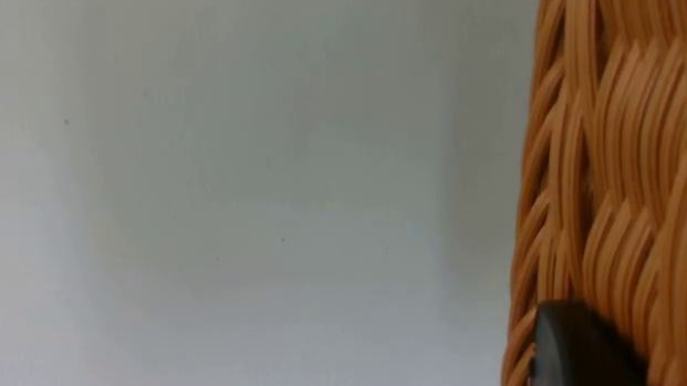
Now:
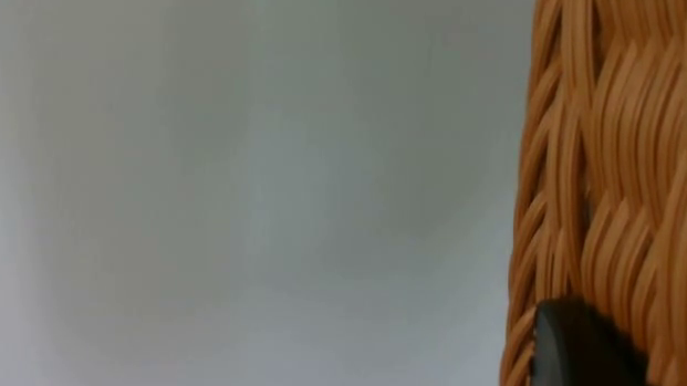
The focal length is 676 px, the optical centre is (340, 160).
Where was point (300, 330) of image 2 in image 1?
hidden
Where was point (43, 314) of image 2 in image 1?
[380, 313]
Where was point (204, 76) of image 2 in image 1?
[502, 149]
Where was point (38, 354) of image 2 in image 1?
[372, 343]
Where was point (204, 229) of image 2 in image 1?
[486, 265]
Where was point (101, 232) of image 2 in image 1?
[423, 257]
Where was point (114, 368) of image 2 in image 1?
[415, 364]
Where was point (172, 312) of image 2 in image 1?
[457, 327]
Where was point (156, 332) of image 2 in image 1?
[445, 341]
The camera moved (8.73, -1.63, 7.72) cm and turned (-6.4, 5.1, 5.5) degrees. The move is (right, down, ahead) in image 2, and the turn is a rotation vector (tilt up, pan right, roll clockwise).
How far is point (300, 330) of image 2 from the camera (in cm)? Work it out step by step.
Match in image 1: hidden, so can't triangulate
Estimated depth ≈ 26.3 cm
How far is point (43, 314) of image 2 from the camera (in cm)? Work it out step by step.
Match in image 1: (380, 313)
Lens distortion: small
Without the rotation = (380, 313) rotated by (6.4, -5.1, -5.5) degrees = (330, 234)
Shift in x = 330 − 43 = 287 px
Pixels from centre = 330 − 340 = -10 px
Depth = (focal length × move right − pixels from centre × move ahead) / shift = (676 × 8.73 − (-10) × 7.72) / 287 = (5901.48 − (-77.2)) / 287 = 5978.68 / 287 = 20.8 cm
